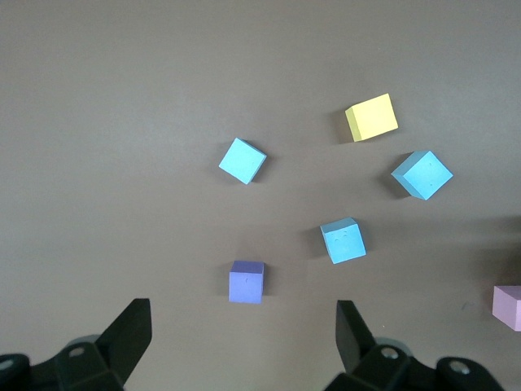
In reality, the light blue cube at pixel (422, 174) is 7.3 centimeters wide.
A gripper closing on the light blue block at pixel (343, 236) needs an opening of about 6.4 centimeters.
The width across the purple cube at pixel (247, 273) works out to 6.0 centimeters.
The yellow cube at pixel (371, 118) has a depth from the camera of 52.4 centimeters.
